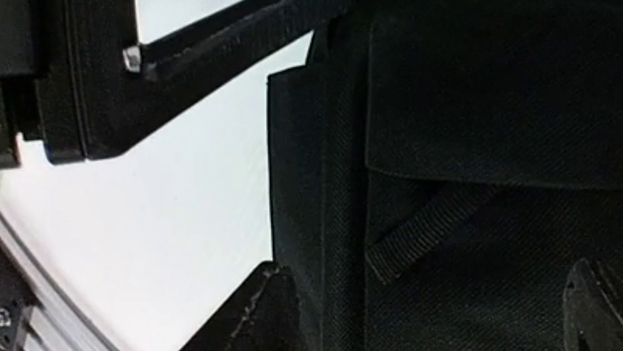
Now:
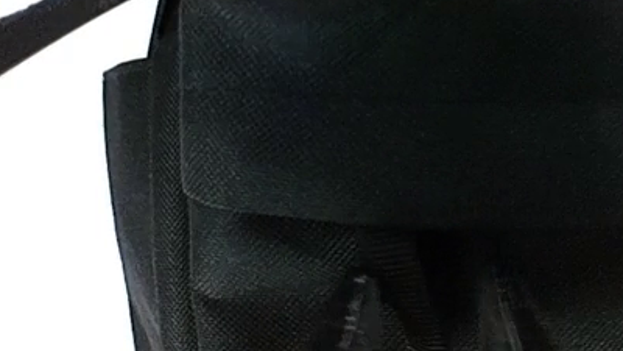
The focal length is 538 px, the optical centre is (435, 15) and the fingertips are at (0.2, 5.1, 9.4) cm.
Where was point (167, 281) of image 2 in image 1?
[334, 245]
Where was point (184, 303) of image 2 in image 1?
[350, 261]
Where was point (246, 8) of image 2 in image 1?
[420, 27]
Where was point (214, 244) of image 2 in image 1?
[389, 206]
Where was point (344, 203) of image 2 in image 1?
[502, 169]
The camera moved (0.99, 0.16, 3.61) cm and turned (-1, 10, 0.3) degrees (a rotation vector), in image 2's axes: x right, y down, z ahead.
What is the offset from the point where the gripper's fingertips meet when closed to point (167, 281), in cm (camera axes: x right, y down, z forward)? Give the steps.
In image 1: (334, 245)
Lens distortion: too large to triangulate
Depth ≈ 10.7 cm
Right of the camera ≈ -6.4 cm
Down from the camera ≈ 6.4 cm
Offset = (right, down, depth) - fingertips = (-6.4, 6.4, 10.7) - (0.2, 5.1, 9.4) = (-6.6, 1.3, 1.3) cm
Between the fingers? no
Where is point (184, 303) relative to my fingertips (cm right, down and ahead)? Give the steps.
In image 1: (350, 261)
Lens distortion: too large to triangulate
Depth ≈ 10.3 cm
Right of the camera ≈ -5.8 cm
Down from the camera ≈ 6.7 cm
Offset = (right, down, depth) - fingertips = (-5.8, 6.7, 10.3) - (0.2, 5.1, 9.4) = (-6.0, 1.6, 0.9) cm
Between the fingers? no
